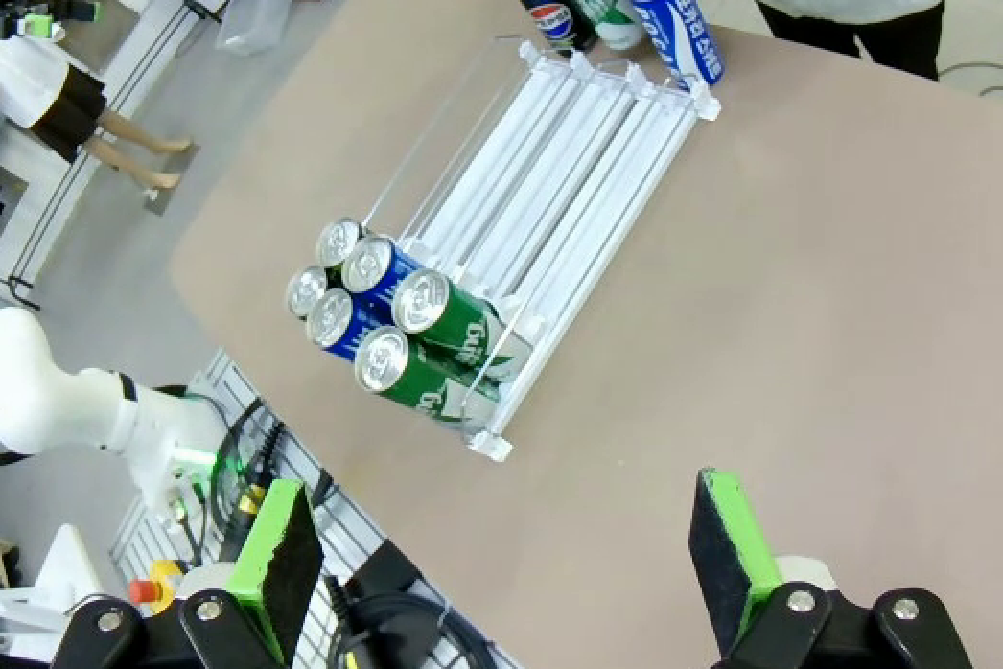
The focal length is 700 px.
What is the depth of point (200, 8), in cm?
387.7
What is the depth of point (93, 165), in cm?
389.0
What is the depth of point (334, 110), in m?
0.952
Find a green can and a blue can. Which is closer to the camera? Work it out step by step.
Green can: pixel (396, 369), depth ≈ 49.7 cm
Blue can: pixel (374, 267), depth ≈ 55.6 cm
Depths: 49.7 < 55.6
Closer to the camera: green can
